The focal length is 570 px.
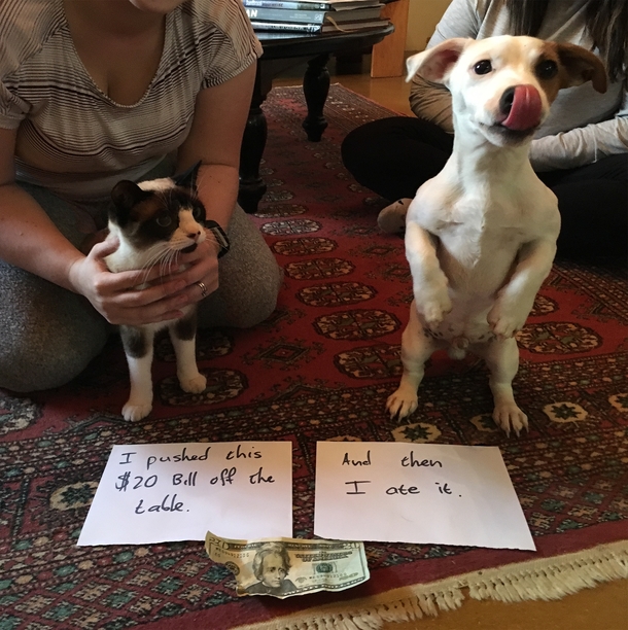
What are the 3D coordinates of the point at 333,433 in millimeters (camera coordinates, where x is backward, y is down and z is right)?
(-985, 205, 33)

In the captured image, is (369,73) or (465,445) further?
(369,73)

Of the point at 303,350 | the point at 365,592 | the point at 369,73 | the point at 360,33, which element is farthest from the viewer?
the point at 369,73

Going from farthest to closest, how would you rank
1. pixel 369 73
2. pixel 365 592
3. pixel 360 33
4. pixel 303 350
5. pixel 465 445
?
pixel 369 73 > pixel 360 33 > pixel 303 350 > pixel 465 445 > pixel 365 592

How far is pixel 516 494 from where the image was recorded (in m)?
0.87

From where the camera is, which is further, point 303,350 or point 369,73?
point 369,73

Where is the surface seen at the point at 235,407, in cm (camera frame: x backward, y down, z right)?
(-104, 17, -14)

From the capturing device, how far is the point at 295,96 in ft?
10.3

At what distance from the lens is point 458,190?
0.86 meters

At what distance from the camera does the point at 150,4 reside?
0.78 meters

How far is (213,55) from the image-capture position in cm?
103

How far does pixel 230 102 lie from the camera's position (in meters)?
1.08

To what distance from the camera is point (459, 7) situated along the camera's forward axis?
4.88 feet

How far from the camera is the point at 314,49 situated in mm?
1510

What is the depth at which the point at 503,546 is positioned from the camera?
0.79 meters

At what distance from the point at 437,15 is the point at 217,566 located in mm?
4174

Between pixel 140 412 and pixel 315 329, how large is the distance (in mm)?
435

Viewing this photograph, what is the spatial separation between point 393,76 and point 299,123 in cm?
133

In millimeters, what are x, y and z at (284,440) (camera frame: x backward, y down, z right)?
(-972, 213, -50)

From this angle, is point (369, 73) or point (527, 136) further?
point (369, 73)

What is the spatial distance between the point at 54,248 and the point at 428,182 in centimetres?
61

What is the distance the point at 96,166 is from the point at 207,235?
300mm

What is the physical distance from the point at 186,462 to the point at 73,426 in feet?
0.77
